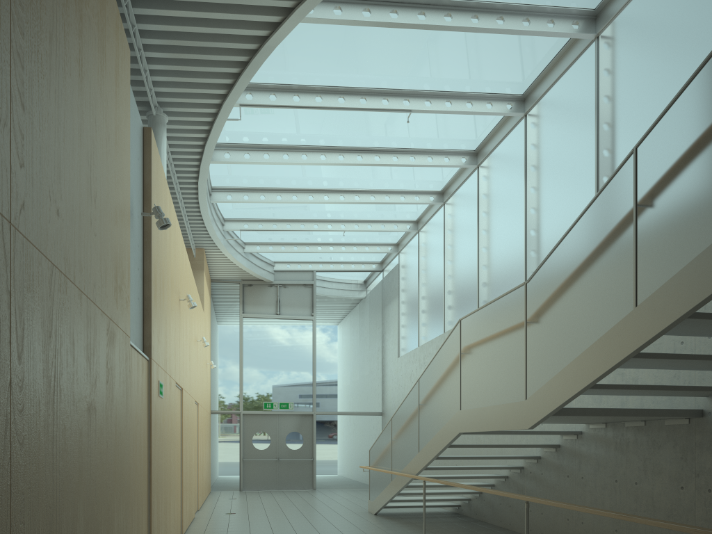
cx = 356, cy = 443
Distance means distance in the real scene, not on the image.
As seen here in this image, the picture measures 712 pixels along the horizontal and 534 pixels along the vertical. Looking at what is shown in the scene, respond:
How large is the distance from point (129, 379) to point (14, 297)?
2188 millimetres

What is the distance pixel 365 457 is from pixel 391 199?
7.28m

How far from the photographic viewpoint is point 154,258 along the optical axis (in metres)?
5.45

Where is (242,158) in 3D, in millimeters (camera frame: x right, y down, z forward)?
(-1782, -4477, 9259)

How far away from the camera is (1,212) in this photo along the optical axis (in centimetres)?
196

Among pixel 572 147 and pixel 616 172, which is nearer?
pixel 616 172

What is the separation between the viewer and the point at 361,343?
16.6 m

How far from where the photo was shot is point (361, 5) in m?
6.14

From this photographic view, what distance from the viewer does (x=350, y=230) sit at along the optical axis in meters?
13.0

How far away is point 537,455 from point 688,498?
2.74m

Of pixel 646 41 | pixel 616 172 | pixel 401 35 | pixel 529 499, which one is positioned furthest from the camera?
pixel 401 35

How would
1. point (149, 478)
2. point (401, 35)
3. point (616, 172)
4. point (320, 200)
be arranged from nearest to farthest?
1. point (616, 172)
2. point (149, 478)
3. point (401, 35)
4. point (320, 200)

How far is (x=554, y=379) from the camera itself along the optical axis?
4.52 m

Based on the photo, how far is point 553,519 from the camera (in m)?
7.55

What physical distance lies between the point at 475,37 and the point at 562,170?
185 centimetres

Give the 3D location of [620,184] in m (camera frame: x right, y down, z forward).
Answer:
(1.69, -1.65, 3.76)

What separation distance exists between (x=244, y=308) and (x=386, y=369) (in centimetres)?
419

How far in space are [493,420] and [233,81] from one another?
4767 millimetres

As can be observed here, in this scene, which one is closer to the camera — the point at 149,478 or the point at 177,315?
the point at 149,478

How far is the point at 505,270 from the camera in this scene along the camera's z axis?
8972mm

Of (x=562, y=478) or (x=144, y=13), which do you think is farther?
(x=562, y=478)

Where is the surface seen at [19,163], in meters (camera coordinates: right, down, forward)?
(-1.21, -1.01, 2.12)

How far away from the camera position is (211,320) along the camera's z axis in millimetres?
15800
